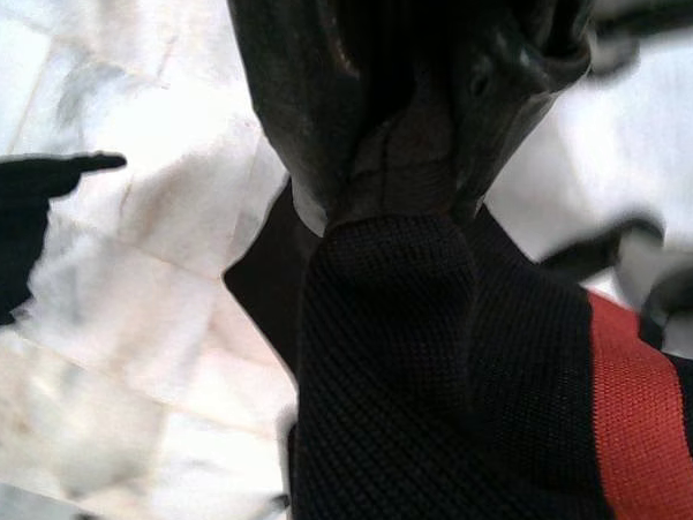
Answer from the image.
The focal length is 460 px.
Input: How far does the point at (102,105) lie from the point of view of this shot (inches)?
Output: 29 inches
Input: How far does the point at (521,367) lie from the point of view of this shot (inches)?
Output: 3 inches
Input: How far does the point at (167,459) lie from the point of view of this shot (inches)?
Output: 35 inches
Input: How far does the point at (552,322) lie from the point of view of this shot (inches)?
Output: 4 inches
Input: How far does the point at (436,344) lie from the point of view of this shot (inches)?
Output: 2 inches
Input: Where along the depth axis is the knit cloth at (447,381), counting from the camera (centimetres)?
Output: 6 centimetres
